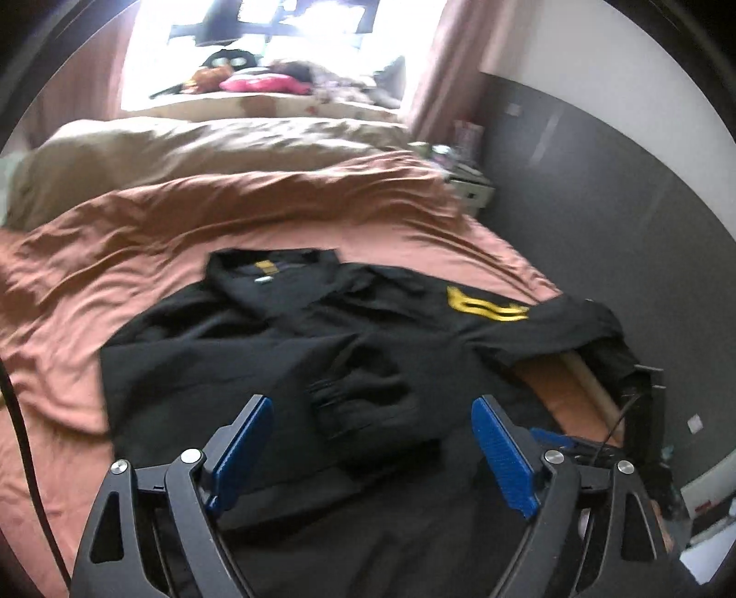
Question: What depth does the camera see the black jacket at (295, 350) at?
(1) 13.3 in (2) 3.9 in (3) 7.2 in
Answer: (1)

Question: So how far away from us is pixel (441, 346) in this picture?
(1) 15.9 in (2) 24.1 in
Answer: (1)

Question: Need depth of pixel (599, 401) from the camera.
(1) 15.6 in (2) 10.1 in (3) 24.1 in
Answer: (1)

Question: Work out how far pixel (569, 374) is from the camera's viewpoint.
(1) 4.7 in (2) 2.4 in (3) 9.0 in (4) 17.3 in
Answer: (4)

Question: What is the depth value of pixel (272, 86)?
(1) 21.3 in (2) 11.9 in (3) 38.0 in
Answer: (3)

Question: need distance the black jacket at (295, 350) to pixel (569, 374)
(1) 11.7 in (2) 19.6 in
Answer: (2)

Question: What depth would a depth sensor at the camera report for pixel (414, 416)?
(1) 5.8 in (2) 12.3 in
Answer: (2)

